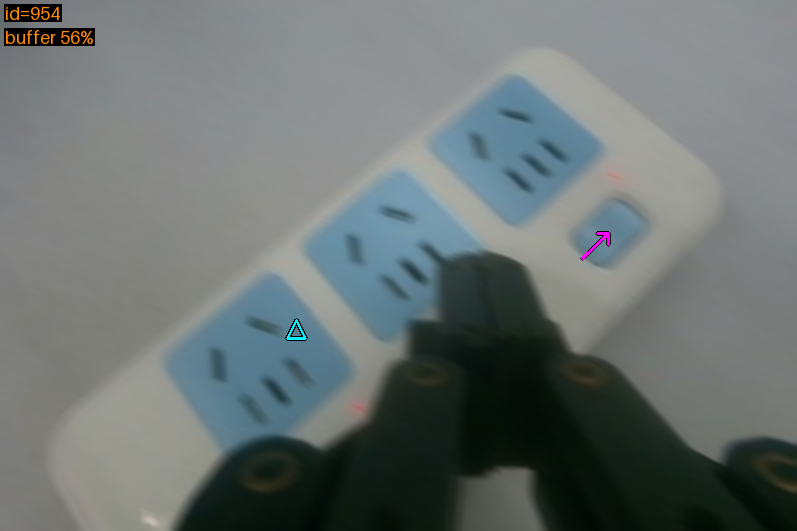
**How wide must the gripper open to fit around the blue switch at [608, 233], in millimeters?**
11 mm

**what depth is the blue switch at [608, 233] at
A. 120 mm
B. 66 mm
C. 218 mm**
A

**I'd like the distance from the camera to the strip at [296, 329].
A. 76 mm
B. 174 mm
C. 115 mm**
C

